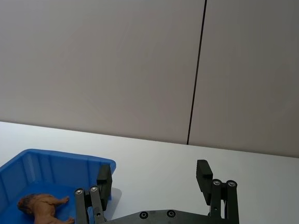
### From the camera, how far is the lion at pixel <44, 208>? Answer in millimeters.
302 mm

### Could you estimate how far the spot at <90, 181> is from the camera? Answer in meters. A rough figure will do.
0.37 m

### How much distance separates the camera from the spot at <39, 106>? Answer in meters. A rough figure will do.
0.61 m

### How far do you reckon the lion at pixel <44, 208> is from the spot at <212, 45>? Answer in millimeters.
457 mm

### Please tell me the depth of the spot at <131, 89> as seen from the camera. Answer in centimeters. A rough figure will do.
54 cm

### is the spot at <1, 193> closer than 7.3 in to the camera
No

